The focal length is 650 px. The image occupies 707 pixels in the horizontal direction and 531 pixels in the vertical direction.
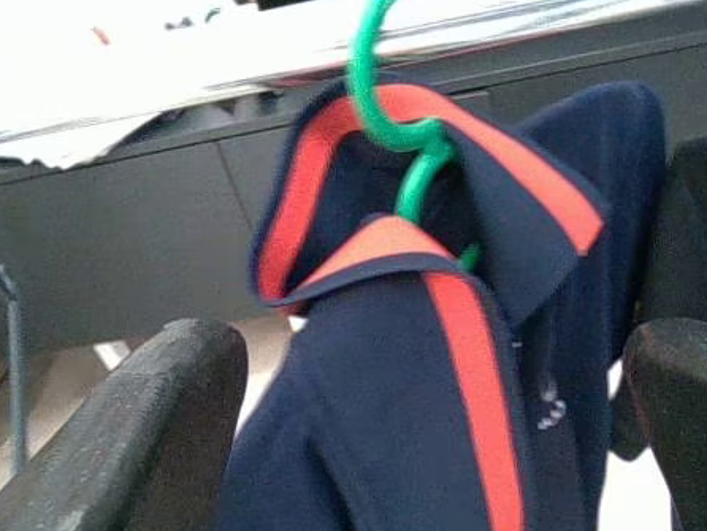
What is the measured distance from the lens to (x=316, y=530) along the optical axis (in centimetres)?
14.8

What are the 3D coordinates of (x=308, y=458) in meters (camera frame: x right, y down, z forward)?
(-0.011, 0.046, 0.152)

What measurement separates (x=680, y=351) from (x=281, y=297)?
12.7 centimetres

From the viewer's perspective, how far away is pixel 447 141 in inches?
7.09

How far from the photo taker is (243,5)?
1.05 metres

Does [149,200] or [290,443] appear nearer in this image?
[290,443]

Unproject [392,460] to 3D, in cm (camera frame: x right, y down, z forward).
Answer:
(1.0, 4.9, 15.7)

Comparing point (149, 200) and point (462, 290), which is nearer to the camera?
point (462, 290)

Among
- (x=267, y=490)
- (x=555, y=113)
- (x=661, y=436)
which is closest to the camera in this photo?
(x=661, y=436)

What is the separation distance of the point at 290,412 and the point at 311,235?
0.06 meters

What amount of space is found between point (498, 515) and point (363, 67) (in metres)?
0.12

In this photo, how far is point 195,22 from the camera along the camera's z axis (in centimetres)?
110.0

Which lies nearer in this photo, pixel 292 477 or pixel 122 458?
pixel 122 458

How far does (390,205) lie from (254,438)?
0.08 meters

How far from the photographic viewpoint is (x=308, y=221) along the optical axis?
191mm

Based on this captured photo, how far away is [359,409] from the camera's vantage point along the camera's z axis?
0.15 meters

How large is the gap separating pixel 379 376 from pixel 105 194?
0.83 meters

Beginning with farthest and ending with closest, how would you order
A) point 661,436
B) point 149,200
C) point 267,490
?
point 149,200
point 267,490
point 661,436

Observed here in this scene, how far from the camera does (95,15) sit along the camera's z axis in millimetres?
1117

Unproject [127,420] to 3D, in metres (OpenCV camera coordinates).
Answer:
(-0.023, 0.016, 0.068)

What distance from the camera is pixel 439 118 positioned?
0.18 metres

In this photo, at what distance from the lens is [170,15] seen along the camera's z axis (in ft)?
3.63

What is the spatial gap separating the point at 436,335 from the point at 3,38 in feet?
4.03
